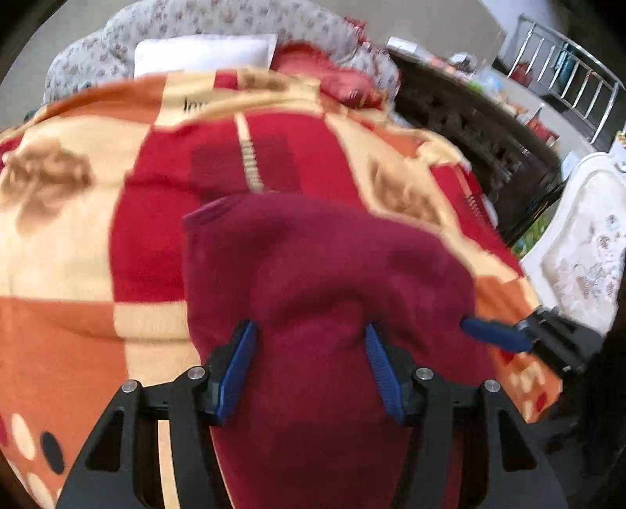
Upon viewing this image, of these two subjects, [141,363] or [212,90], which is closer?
[141,363]

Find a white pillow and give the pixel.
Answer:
[203,53]

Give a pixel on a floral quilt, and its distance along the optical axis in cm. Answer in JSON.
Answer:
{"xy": [156, 228], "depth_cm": 13.3}

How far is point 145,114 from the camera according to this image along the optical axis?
0.771 feet

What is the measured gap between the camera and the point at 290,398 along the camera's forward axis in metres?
0.09

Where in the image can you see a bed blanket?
(78, 195)

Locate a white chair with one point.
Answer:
(587, 243)

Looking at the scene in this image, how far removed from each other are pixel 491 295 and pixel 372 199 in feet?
0.63

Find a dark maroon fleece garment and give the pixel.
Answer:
(313, 266)

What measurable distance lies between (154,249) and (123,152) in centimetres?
17.4

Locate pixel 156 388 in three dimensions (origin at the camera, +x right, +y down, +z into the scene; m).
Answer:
(-0.056, 0.045, 0.065)

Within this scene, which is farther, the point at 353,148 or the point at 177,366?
the point at 353,148

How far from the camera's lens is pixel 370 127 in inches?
16.74

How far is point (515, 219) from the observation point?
0.64 metres

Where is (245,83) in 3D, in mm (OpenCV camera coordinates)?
(-102, -279, 287)

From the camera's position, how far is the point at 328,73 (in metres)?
0.57

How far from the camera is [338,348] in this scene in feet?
0.36

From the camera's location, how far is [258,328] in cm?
11.1

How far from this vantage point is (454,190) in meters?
0.41

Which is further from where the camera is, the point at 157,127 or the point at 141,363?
the point at 157,127

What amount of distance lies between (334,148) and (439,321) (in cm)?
23.5

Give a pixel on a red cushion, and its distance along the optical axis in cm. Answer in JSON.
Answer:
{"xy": [332, 78], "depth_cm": 56.7}

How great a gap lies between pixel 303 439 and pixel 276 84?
0.44 meters
